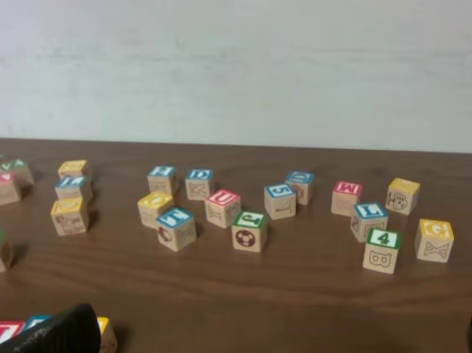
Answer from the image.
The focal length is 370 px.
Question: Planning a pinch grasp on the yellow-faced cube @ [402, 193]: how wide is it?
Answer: 3.5 cm.

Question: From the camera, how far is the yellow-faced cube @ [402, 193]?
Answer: 43.9 cm.

